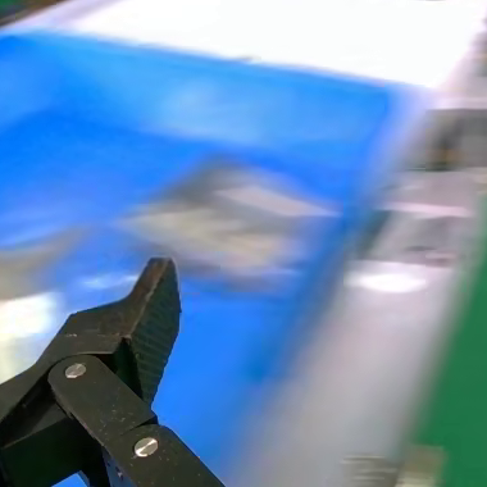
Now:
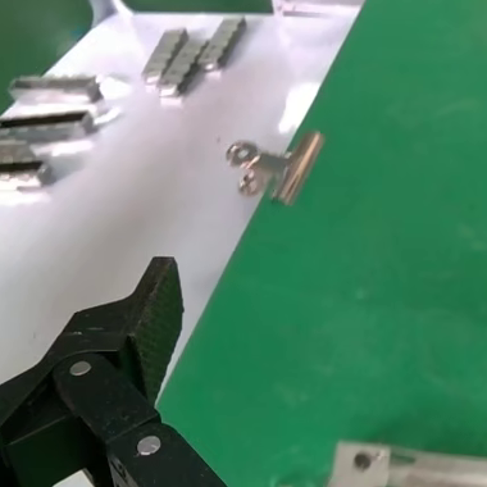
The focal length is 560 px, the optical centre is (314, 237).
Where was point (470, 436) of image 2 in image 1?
out of view
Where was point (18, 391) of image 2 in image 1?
on the gripper
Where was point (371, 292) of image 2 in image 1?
out of view
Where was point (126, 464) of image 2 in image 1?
on the gripper
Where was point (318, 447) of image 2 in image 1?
out of view
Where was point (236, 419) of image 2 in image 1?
out of view
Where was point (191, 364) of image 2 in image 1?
out of view
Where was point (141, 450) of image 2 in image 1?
on the gripper
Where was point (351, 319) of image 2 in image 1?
out of view
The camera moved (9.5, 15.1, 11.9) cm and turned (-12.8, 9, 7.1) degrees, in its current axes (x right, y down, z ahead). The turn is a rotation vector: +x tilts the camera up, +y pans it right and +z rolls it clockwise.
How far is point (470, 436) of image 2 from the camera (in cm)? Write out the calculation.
Match in image 1: out of view, so can't triangulate
Depth ≈ 26.8 cm
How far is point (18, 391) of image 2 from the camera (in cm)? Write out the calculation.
Match in image 1: it moves with the camera, so can't triangulate
Depth ≈ 10.3 cm
